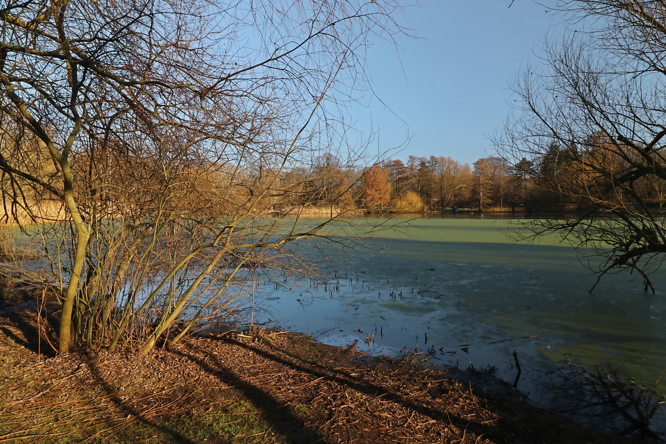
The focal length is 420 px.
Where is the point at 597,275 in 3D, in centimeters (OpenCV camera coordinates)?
(599, 122, 924)

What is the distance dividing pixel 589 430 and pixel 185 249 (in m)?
3.85

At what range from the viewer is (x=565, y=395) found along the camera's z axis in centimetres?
397

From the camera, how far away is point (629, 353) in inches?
199

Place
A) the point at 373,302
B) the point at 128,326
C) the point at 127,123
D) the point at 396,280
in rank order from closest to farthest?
the point at 127,123, the point at 128,326, the point at 373,302, the point at 396,280

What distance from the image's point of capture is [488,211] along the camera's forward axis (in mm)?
33803

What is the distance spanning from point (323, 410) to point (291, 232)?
5.16ft

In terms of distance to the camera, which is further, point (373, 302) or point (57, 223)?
point (373, 302)

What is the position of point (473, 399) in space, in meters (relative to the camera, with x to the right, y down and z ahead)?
(1.17, 1.48, 3.43)

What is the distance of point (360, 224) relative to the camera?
13.4 feet

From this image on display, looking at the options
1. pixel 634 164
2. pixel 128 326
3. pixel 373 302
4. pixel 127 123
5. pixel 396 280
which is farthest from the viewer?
pixel 396 280

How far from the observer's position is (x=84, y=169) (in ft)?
12.8

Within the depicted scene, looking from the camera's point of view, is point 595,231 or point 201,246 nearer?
point 201,246

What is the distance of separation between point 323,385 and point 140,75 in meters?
2.79

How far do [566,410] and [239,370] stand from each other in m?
2.95

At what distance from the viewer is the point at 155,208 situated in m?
3.68

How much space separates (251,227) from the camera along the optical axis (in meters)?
4.18

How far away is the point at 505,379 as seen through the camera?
4274 millimetres

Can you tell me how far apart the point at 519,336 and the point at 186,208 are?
4.60 m

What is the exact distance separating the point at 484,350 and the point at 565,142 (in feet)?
10.5

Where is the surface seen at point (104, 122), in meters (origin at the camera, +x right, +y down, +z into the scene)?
(-1.80, -0.79, 3.45)

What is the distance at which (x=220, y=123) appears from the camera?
129 inches
